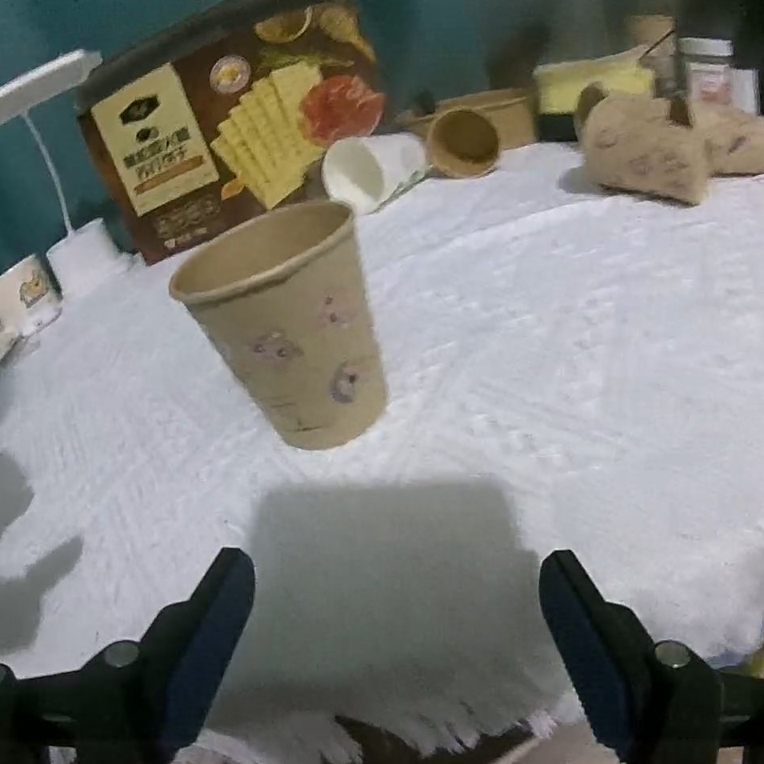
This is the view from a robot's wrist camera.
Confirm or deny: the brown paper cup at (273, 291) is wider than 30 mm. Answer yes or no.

yes

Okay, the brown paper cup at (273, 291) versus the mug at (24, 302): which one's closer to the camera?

the brown paper cup

